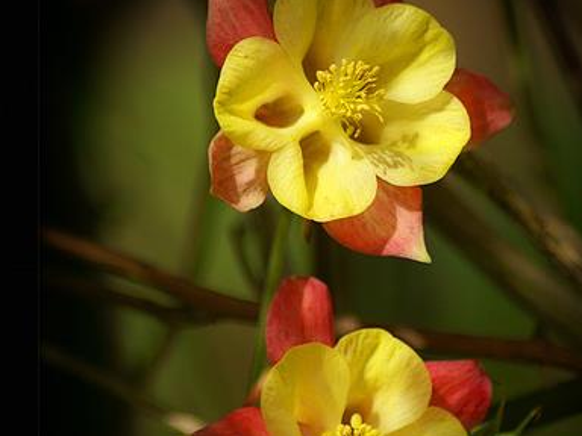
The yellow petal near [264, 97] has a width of 2.1 cm.
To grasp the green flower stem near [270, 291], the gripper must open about 0.3 cm.
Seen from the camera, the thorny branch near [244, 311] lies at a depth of 42.6 cm.
